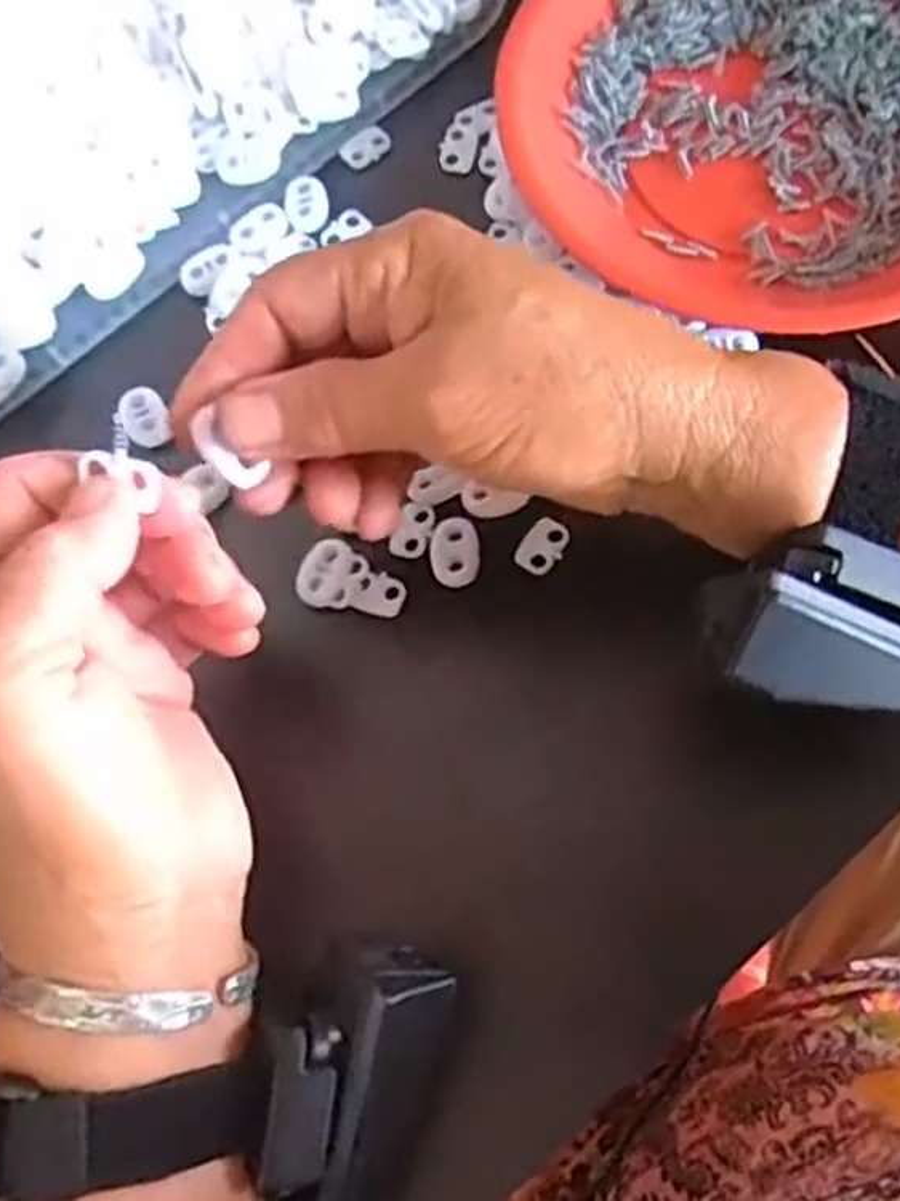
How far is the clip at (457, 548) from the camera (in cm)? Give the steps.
Edges: (454, 516), (454, 588)
True size ≈ 2.3 cm
Size in pixels = 588 - 516 = 72 px
Focal length ≈ 1040 px
Depth = focal length · true size / size in pixels = 1040 · 2.3 / 72 = 33.2 cm
